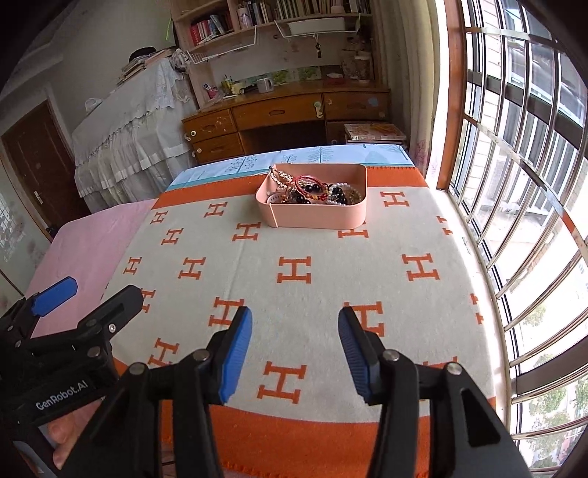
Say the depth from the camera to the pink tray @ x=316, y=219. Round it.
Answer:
13 inches
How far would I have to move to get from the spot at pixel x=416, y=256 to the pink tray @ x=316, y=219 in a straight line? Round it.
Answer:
6 inches
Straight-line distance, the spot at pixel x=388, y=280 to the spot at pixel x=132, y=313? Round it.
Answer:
11 inches
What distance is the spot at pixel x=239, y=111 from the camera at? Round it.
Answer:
40 inches
